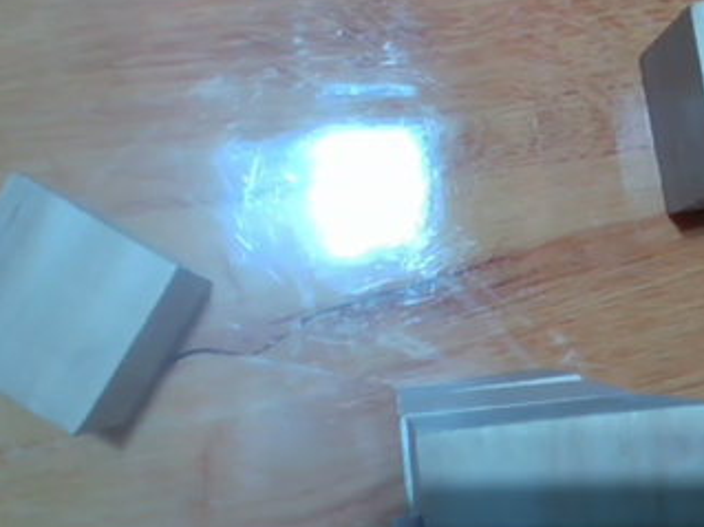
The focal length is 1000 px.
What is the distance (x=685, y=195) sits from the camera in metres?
0.343

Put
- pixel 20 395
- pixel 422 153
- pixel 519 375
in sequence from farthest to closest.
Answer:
pixel 422 153
pixel 519 375
pixel 20 395

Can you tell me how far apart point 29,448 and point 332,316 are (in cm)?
11.8

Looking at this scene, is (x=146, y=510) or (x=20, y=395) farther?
(x=146, y=510)

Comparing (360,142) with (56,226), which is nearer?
(56,226)

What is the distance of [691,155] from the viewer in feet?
1.087

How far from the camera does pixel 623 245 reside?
0.365 m

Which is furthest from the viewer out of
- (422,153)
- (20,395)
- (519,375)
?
(422,153)

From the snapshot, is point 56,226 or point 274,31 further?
point 274,31

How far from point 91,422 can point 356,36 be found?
0.551 feet

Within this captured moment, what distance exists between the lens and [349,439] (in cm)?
36.2

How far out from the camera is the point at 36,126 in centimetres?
37.3

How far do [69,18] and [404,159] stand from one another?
0.436 feet

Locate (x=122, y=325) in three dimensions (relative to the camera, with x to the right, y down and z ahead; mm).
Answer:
(-70, 19, 308)

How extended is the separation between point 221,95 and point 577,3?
136 mm

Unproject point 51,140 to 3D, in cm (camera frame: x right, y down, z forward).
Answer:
(-10.9, -4.5, 37.2)

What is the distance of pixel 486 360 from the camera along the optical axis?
36.3 centimetres

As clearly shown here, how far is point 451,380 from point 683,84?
0.130 meters

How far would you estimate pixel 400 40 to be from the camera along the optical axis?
373 millimetres

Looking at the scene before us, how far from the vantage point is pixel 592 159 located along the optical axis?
368 mm

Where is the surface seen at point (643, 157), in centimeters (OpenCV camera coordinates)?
(10.8, -3.9, 36.8)

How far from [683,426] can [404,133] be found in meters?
0.192

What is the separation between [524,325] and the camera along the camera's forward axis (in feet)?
1.194
